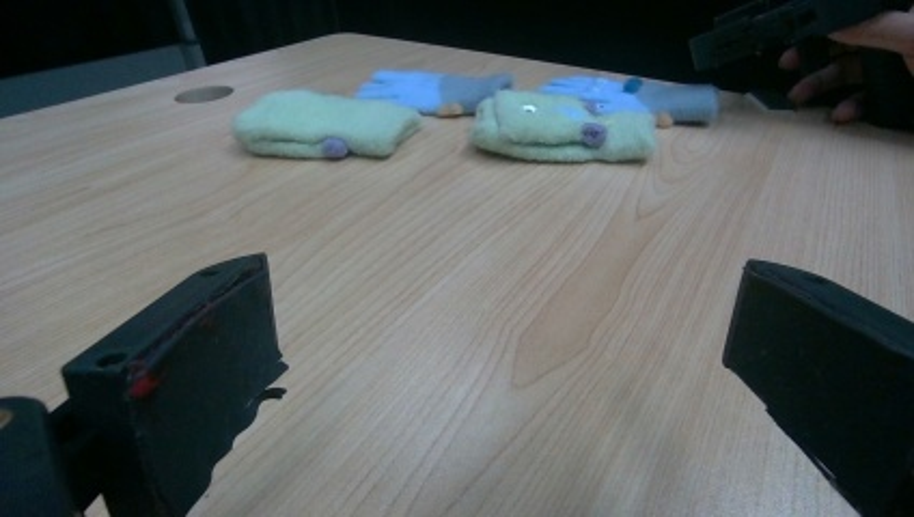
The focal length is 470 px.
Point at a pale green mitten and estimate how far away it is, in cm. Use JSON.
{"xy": [300, 123], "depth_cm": 29.6}
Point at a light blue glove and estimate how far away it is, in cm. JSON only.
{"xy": [438, 93], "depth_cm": 36.4}
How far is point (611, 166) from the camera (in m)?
0.288
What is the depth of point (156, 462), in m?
0.061
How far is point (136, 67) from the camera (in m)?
1.205
